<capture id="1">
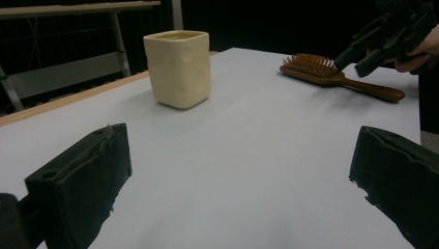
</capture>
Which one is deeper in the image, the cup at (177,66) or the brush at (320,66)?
brush
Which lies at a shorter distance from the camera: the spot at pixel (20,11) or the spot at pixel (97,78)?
spot at pixel (20,11)
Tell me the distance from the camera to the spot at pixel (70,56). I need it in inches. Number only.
68.2
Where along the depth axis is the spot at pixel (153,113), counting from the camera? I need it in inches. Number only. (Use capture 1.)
14.3
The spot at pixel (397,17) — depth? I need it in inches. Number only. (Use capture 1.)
13.3
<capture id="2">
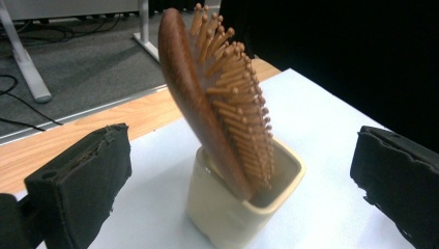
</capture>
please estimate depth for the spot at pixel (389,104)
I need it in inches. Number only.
36.2
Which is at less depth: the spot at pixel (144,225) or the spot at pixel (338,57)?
spot at pixel (144,225)
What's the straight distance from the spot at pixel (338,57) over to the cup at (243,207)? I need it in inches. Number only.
43.1
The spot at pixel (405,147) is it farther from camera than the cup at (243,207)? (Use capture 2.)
no
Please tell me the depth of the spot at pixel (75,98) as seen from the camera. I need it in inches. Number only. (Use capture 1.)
18.3
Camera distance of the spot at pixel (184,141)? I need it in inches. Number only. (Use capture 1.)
11.5
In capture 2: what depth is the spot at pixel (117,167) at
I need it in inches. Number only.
3.1
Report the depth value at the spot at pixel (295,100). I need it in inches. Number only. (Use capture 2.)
18.8
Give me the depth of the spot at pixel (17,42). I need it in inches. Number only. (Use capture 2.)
47.2
